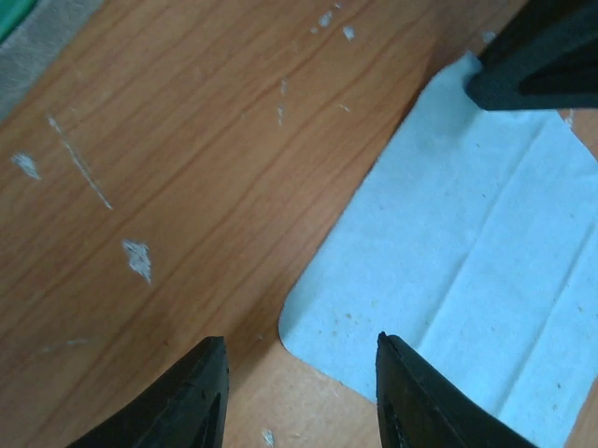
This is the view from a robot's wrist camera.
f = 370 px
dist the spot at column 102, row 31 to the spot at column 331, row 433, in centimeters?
Roughly 14.5 cm in a straight line.
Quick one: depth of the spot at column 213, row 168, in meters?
Roughly 0.112 m from the viewpoint.
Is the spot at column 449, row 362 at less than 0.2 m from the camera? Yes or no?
yes
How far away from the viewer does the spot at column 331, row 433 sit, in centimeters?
Roughly 12.5 cm from the viewpoint.
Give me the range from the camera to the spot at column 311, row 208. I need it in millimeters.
The spot at column 311, row 208 sits about 122 mm away.
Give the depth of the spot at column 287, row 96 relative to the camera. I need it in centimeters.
Roughly 11.9 cm.
